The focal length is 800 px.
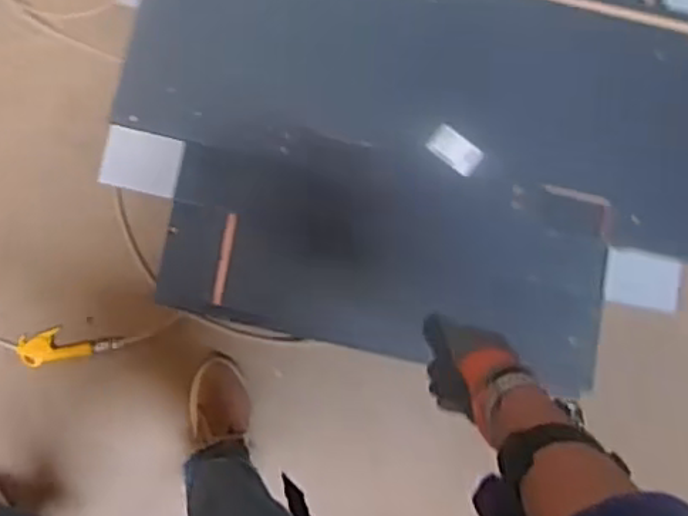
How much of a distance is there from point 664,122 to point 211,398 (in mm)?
798

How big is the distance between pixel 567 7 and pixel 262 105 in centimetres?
46.5

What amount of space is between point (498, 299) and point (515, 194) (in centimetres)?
14.4

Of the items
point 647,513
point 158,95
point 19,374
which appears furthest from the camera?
point 19,374

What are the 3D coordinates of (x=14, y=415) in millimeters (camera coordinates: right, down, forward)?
(-575, 280, 1349)

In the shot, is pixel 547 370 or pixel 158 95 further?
pixel 547 370

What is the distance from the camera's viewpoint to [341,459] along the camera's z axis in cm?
139.1

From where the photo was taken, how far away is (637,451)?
1.960m

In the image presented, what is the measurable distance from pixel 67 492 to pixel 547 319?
0.839 metres

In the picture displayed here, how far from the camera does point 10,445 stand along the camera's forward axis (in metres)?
1.344

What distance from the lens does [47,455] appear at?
1363 millimetres

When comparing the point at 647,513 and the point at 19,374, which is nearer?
the point at 647,513

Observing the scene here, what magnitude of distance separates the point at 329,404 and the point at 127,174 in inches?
20.58

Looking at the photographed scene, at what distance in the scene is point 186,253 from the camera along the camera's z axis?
3.619 feet

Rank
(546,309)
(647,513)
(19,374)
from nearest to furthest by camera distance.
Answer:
(647,513), (546,309), (19,374)

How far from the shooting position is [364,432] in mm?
1374

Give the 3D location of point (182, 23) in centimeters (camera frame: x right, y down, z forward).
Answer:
(-21.3, -31.1, 102.1)

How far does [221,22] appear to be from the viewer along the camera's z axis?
40.77 inches

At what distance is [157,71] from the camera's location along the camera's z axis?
1.020 m

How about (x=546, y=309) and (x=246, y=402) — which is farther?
(x=246, y=402)

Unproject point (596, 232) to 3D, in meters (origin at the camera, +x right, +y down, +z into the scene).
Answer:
(0.318, -0.040, 1.161)

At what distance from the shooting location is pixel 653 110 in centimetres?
120.6

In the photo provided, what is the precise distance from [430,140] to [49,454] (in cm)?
84.1
